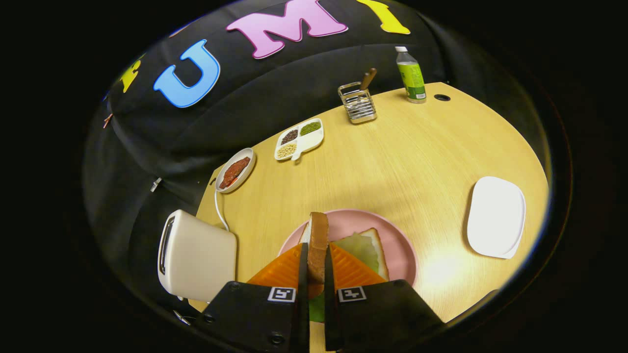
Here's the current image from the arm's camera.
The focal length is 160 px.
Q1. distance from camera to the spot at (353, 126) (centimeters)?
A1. The spot at (353, 126) sits about 41.3 centimeters away.

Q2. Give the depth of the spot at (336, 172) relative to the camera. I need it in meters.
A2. Roughly 0.332 meters from the viewpoint.

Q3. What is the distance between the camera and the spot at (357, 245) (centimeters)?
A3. Roughly 18.5 centimeters.

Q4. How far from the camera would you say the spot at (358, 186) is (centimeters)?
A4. Its depth is about 28.7 centimeters.

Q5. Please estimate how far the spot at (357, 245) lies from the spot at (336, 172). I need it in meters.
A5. ~0.187 meters

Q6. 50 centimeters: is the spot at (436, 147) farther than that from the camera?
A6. no

